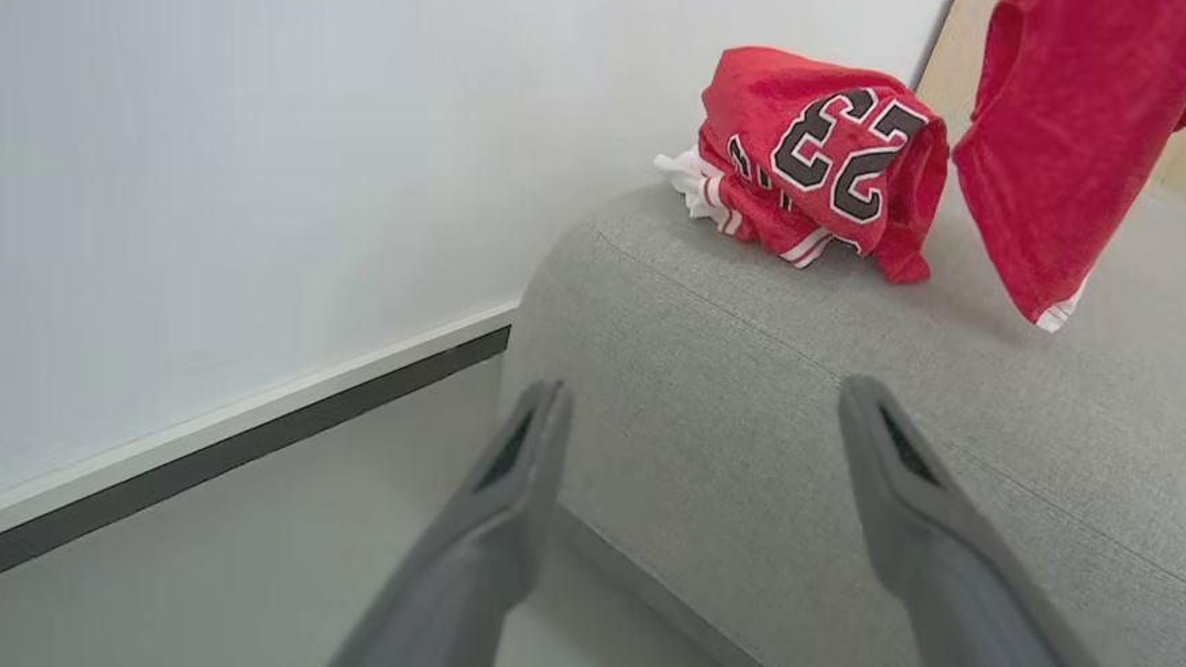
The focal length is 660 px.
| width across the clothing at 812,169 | 168 mm. |
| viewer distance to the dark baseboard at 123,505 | 524 mm. |
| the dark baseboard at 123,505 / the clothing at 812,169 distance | 603 mm. |
